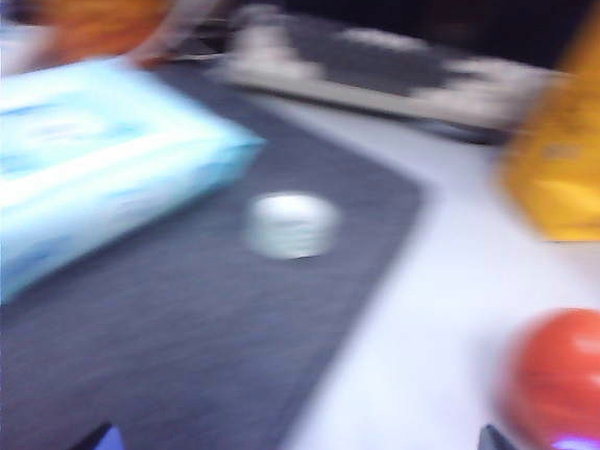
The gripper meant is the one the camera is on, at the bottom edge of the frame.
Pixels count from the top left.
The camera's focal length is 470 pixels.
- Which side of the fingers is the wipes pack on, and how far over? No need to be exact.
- 0.11 m left
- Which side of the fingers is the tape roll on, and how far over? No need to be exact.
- 0.02 m left
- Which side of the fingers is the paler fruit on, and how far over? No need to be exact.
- 0.12 m right
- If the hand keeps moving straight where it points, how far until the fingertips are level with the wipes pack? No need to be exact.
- 0.16 m
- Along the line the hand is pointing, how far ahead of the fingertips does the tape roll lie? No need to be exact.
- 0.19 m
